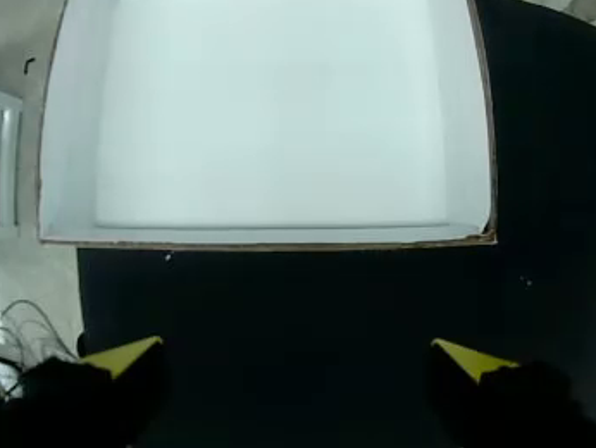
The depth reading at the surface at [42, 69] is 1125 mm.
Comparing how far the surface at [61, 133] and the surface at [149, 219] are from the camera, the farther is the surface at [149, 219].
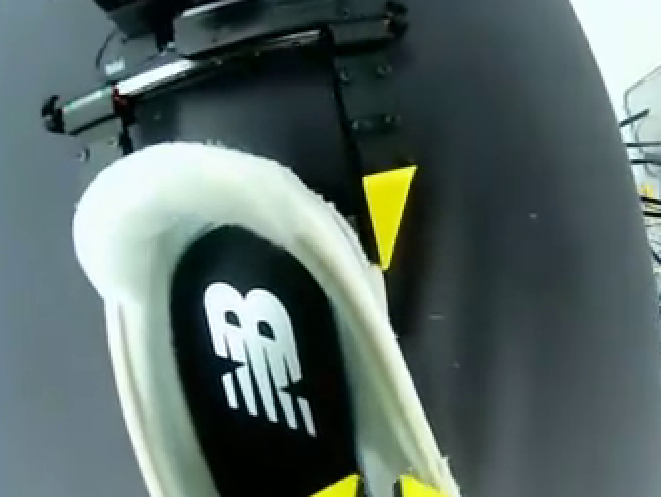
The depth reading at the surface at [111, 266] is 89 mm.
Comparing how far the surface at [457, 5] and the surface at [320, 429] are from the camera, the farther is the surface at [457, 5].
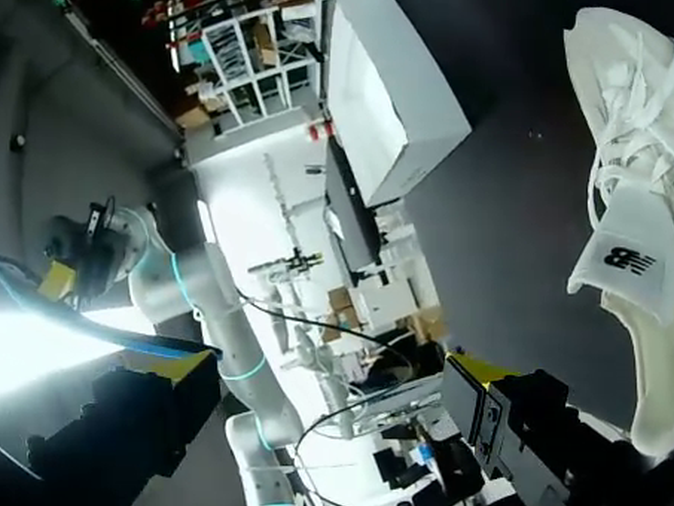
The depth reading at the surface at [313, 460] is 4457 mm.
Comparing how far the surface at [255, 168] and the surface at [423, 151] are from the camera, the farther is the surface at [255, 168].
